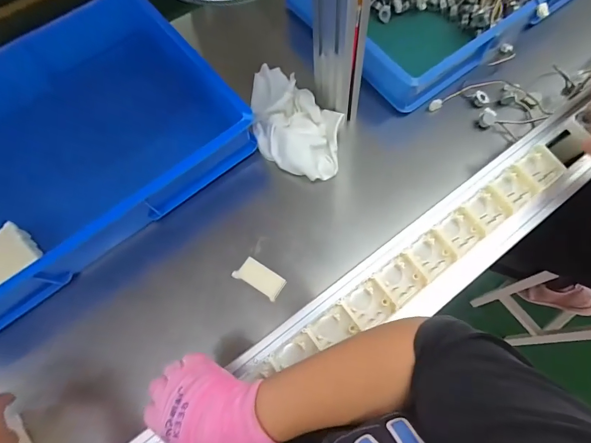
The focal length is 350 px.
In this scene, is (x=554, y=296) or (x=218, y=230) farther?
(x=554, y=296)

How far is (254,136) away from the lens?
0.646 metres

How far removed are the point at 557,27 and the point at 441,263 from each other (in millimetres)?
715

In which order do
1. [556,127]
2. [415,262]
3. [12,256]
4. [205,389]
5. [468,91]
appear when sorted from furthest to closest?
[468,91] → [12,256] → [556,127] → [415,262] → [205,389]

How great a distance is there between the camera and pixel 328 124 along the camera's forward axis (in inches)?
25.13

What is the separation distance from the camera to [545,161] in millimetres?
452

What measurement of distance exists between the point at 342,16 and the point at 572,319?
1.119 metres

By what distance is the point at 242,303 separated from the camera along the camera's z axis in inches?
23.87

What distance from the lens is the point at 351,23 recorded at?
0.459m

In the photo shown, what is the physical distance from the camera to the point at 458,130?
674 millimetres

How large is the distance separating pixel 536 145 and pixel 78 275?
2.391ft

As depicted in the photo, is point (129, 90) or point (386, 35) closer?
point (386, 35)

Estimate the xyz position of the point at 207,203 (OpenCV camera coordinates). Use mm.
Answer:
(-151, -31, 628)

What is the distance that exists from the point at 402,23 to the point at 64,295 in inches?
32.34

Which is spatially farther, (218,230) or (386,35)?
(386,35)

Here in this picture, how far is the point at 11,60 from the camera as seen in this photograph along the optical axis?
74.2 cm

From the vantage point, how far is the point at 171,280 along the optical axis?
623mm

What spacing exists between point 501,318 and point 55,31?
5.122 feet

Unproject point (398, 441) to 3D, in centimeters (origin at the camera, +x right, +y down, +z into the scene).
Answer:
(7.3, 15.5, 24.1)

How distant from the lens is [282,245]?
2.012 ft

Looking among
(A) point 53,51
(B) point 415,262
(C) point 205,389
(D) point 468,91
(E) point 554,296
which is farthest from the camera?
(E) point 554,296

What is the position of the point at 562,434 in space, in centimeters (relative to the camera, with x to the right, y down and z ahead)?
(13.2, 10.5, 16.1)

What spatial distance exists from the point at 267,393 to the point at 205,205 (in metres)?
0.387
